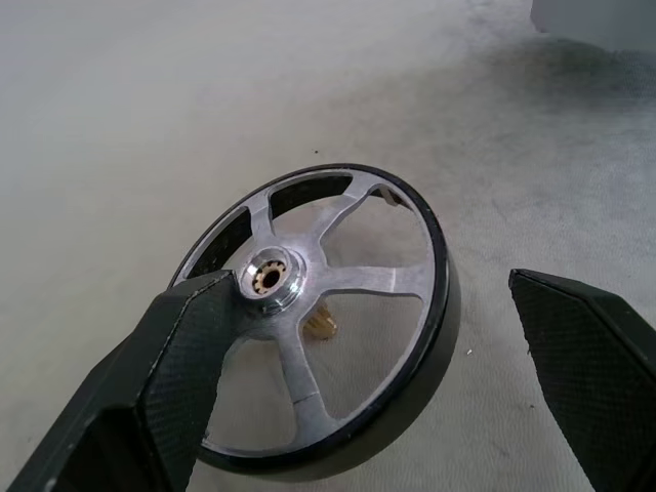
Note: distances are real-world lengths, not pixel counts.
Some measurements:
Question: How far are the spot at pixel (x=520, y=299) and the spot at pixel (x=463, y=32) from each other? Round it.
Answer: It comes to 7 inches.

Question: What's the camera's distance to the spot at pixel (x=548, y=93)? Round it.
Answer: Somewhere near 7 inches.

Question: Check whether the distance from the camera to the spot at pixel (x=444, y=146) exceeds 20 inches.
Answer: No.

Question: How far away from the viewer does the spot at pixel (x=653, y=110) sit? Round it.
Answer: 6 inches or so.

Question: Estimate depth: the spot at pixel (x=463, y=32). Round it.
Answer: 9 inches, roughly.

